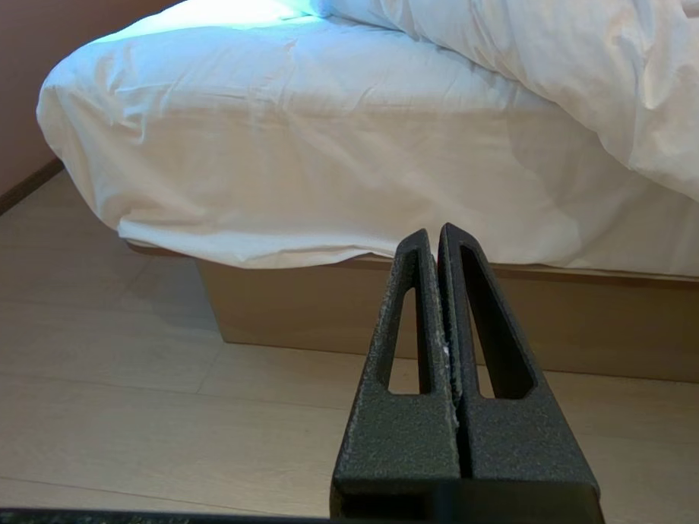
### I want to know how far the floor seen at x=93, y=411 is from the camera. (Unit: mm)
937

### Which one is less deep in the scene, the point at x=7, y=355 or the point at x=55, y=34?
point at x=7, y=355

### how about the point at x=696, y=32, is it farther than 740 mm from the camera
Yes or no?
no

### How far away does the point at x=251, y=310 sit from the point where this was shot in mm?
965

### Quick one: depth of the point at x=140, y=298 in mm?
1181

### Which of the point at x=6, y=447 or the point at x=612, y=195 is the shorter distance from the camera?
point at x=612, y=195

